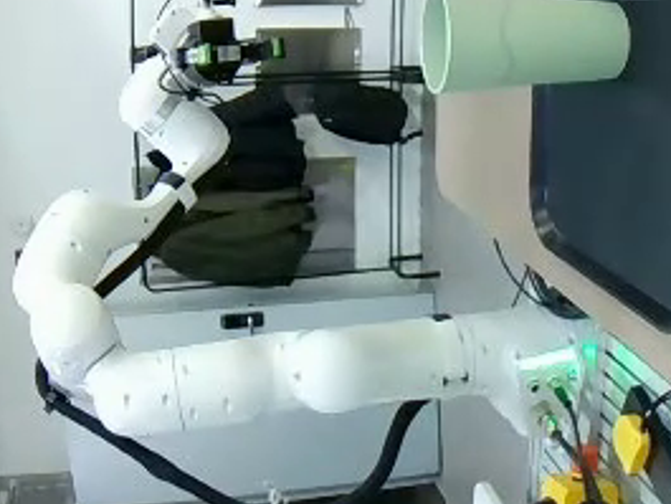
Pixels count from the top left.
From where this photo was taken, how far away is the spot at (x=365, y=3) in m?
4.34 m
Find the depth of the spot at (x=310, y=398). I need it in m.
1.11 m
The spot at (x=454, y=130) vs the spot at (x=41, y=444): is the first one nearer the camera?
Yes
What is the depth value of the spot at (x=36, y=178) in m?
4.39 m
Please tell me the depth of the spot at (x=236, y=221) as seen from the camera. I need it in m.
4.28 m
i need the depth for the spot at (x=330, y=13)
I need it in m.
4.33 m
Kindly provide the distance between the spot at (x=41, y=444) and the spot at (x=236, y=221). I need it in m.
1.75 m
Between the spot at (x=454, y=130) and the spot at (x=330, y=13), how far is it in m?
3.26 m
